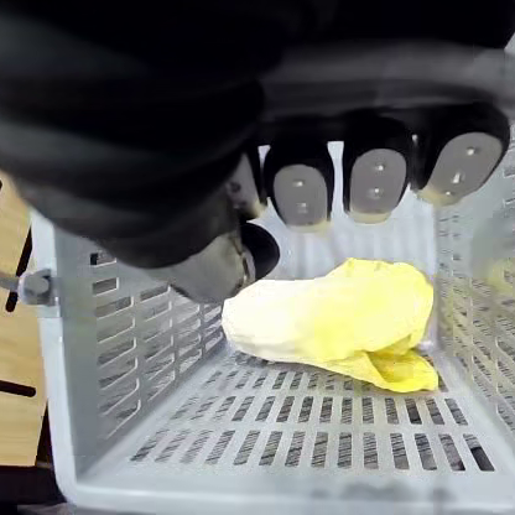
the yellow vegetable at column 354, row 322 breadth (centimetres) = 8.9
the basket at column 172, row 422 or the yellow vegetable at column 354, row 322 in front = basket
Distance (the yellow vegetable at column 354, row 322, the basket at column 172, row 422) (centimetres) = 15.3
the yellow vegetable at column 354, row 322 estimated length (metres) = 0.172
